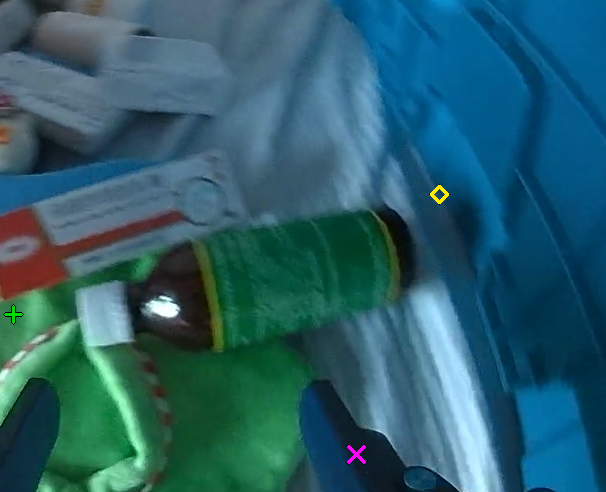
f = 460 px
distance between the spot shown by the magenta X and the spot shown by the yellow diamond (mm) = 202
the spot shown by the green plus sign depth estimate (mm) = 184
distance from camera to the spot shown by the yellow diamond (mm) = 262
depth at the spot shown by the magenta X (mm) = 86
